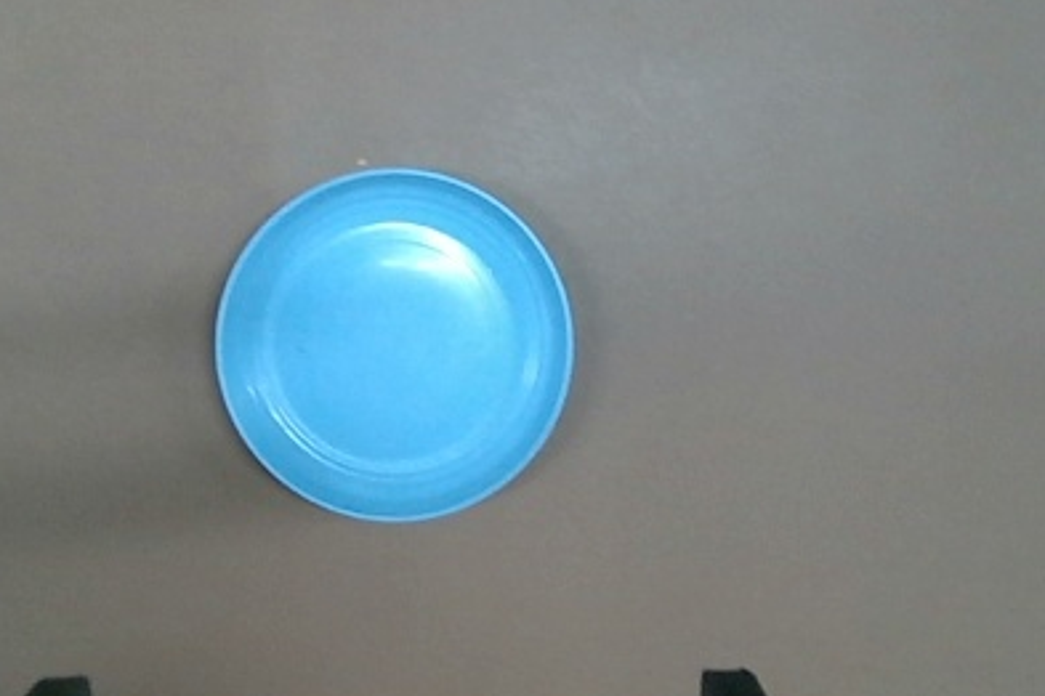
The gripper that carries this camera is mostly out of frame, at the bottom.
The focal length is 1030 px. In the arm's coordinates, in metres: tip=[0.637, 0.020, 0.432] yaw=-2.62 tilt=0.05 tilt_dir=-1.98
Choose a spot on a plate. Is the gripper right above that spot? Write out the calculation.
Plate: at (392, 312)
Going straight down, the gripper lands at: (410, 356)
Error right in the image ≈ -0.010 m
Error up in the image ≈ 0.025 m
Image right, in the arm's axes = (cos(yaw), sin(yaw)) = (cos(-2.62), sin(-2.62)) = (-0.867, -0.498)
Image up, in the arm's axes = (-sin(yaw), cos(yaw)) = (0.498, -0.867)
Move = error right · image right + error up · image up = -0.010 · (-0.867, -0.498) + 0.025 · (0.498, -0.867) = (0.021, -0.017) m
Target = tip + move = (0.637, 0.020) + (0.021, -0.017) = (0.658, 0.003) m
Length of the move = √(0.021² + (-0.017)²) = 0.027 m
Lined up (within 0.02 m)? 0.027 ≥ 0.02, so no
